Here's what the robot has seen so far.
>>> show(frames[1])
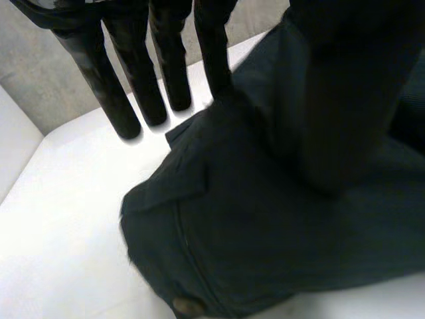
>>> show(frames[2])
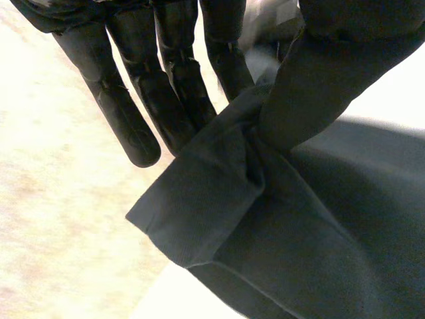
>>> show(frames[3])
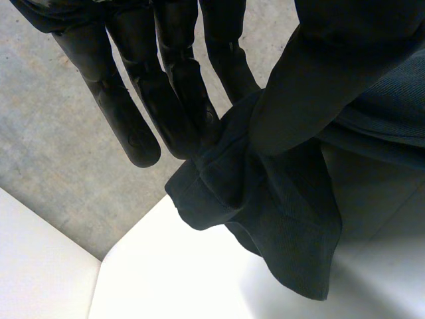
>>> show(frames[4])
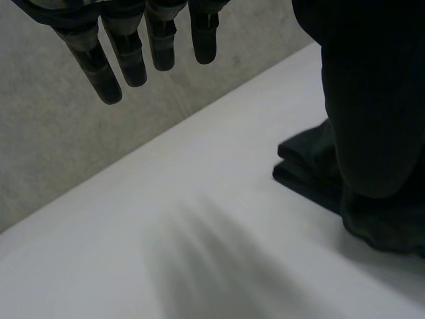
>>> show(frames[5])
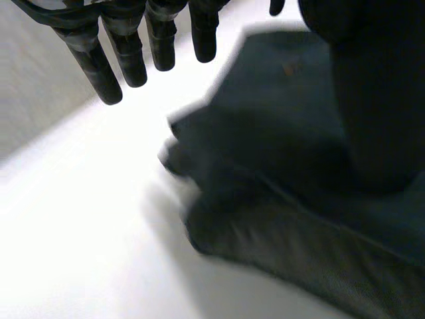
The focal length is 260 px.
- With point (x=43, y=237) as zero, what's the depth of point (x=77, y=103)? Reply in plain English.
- From the viewpoint, point (x=77, y=103) is farther than point (x=43, y=237) by approximately 26.4 cm.
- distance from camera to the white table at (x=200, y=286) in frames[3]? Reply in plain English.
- The white table at (x=200, y=286) in frames[3] has a depth from the camera of 39.9 cm.
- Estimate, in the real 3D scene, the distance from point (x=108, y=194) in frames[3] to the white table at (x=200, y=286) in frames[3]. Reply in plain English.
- Point (x=108, y=194) in frames[3] and the white table at (x=200, y=286) in frames[3] are 40.2 cm apart.
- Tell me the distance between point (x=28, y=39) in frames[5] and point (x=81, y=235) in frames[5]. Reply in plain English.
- The distance from point (x=28, y=39) in frames[5] to point (x=81, y=235) in frames[5] is 45.9 cm.
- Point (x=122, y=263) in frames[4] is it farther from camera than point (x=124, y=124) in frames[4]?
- nope
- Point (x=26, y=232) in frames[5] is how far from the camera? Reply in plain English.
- The camera is separated from point (x=26, y=232) in frames[5] by 38.2 cm.
